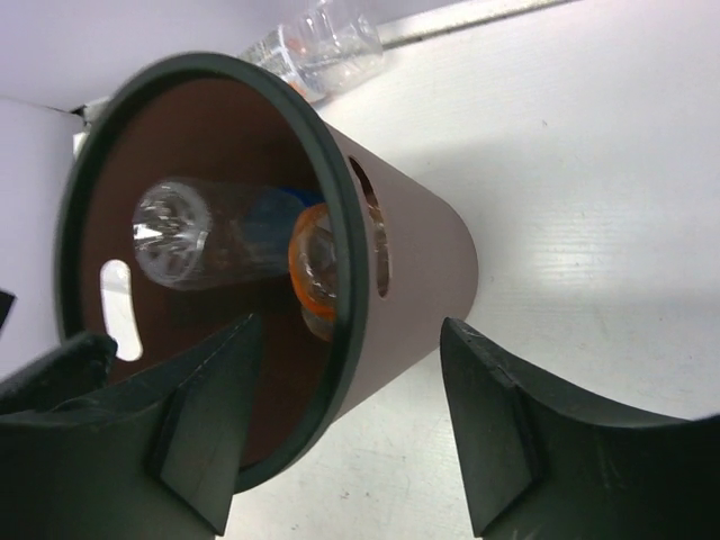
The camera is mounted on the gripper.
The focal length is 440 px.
Which direction and how far sideways to align the fingertips with the bottle at (x=326, y=51)? No need to be exact. -> Left by 1 in.
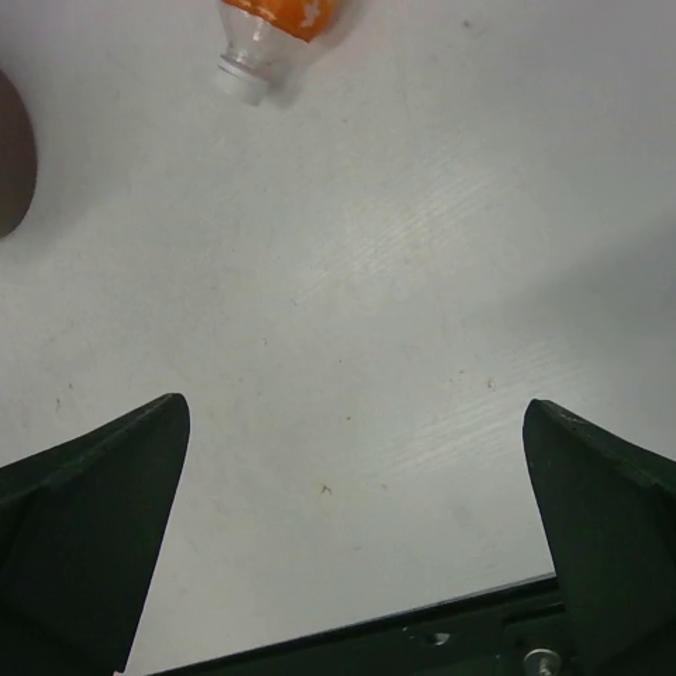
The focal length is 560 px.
Which direction and how far sideways to align the fingertips with the bottle at (x=265, y=28)? No need to be exact. -> Left by 2 in.
